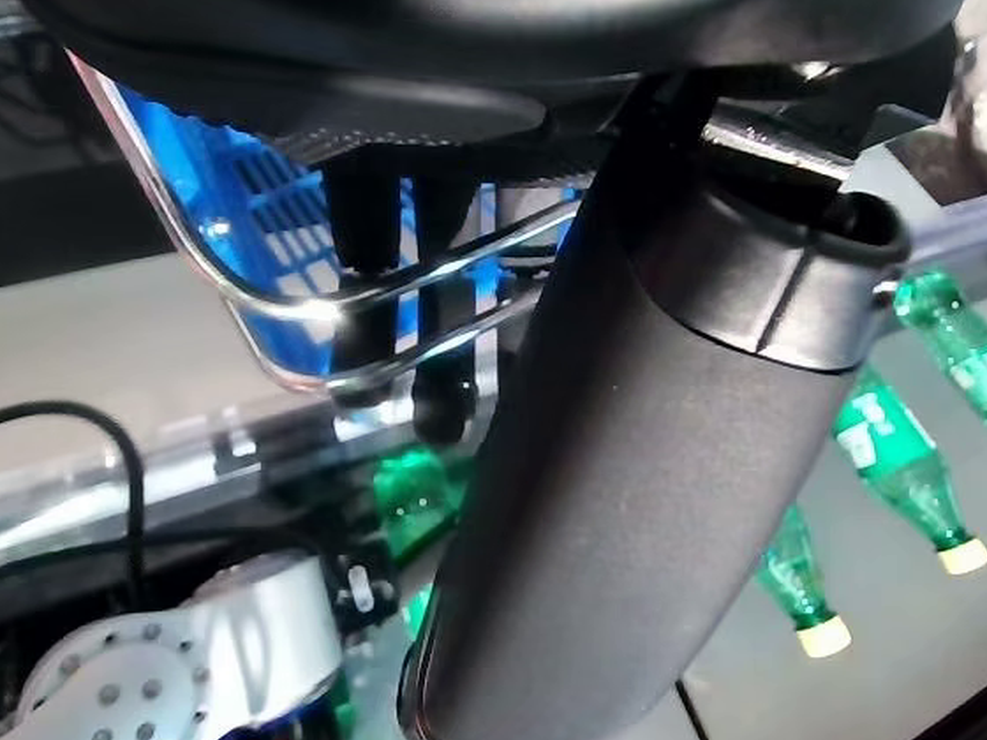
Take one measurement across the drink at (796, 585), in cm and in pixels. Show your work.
Physical size ≈ 3.5 cm
Endpoints: (773, 595), (822, 576)
Size in pixels = √((822 - 773)² + (595 - 576)²) = 53 px
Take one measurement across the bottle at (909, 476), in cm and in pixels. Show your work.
Physical size ≈ 5.0 cm
Endpoints: (882, 498), (938, 455)
Size in pixels = √((938 - 882)² + (498 - 455)²) = 71 px
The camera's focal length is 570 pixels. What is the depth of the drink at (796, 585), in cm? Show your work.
Depth = focal length × physical size / size in pixels = 570 × 3.5 / 53 = 37.6 cm
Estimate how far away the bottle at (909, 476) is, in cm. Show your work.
Depth = focal length × physical size / size in pixels = 570 × 5.0 / 71 = 40.1 cm
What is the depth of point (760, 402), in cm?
6.6
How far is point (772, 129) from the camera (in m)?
0.062
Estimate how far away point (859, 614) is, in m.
0.598
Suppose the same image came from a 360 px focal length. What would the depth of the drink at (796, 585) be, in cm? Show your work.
Depth = focal length × physical size / size in pixels = 360 × 3.5 / 53 = 23.8 cm
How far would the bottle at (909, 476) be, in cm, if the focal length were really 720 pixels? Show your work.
Depth = focal length × physical size / size in pixels = 720 × 5.0 / 71 = 50.7 cm
